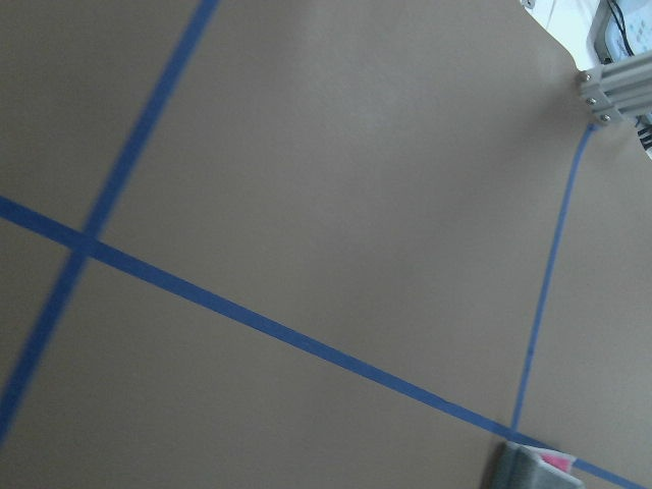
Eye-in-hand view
The surface at <594, 278> appears at a camera distance of 53.6 cm.
The Euclidean distance from the surface at <594, 278> to the surface at <219, 168> measures 44.6 cm.
The nearer to the camera, of the surface at <115, 279> and the surface at <364, 196>, is the surface at <115, 279>.
Between the surface at <77, 385> and the surface at <219, 168>, the greater distance from the camera belongs to the surface at <219, 168>.
The estimated depth of the surface at <62, 253> from the camera is 26.2 cm.
The distance from the surface at <77, 385> to the surface at <62, 253> is 7.5 cm.
Seen from the camera, the surface at <577, 357> lies at a depth of 51.3 cm.
In the real scene, the surface at <577, 357> and the surface at <364, 196> are separated by 32.4 cm, point to point.
